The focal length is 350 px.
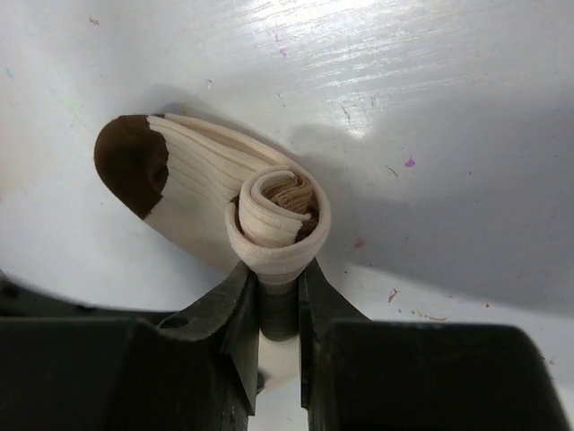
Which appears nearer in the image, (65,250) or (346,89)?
(346,89)

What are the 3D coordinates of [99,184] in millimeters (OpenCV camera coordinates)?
(-127, -19, 227)

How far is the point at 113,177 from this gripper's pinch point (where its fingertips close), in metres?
0.091

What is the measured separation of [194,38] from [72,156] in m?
0.146

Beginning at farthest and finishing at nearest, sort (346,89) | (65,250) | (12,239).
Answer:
(12,239) → (65,250) → (346,89)

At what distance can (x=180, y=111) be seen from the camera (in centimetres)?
15.4

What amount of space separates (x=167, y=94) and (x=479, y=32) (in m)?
0.121

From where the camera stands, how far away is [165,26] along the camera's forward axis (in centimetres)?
13.4

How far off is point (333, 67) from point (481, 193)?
0.060 metres

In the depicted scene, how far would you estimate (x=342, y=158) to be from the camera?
125 mm

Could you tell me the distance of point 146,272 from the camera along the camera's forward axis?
10.31 inches

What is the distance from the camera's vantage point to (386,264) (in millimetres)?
140

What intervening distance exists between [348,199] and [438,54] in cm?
5.8

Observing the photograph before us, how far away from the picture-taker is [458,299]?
0.132 meters

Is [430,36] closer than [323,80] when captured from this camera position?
Yes

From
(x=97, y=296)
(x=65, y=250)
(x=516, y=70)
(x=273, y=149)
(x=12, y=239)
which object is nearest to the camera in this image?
(x=516, y=70)

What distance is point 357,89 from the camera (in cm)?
10.9

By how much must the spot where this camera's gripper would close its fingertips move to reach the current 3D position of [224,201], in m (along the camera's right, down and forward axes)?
(-0.025, -0.024, 0.004)

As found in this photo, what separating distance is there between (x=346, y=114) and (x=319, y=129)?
0.47 inches

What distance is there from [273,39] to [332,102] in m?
0.028

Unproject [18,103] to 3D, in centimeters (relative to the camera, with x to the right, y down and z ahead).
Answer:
(-17.9, -7.1, 22.6)

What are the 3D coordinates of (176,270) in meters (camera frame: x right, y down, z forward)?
(-0.079, 0.038, 0.236)

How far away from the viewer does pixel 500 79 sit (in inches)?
3.51

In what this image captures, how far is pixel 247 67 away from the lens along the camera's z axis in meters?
0.125

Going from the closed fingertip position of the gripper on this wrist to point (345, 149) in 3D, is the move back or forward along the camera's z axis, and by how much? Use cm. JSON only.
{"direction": "back", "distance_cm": 2.7}

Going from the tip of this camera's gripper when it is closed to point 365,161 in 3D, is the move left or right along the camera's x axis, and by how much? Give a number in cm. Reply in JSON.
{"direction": "right", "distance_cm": 3.0}

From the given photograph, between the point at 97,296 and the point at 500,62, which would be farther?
the point at 97,296
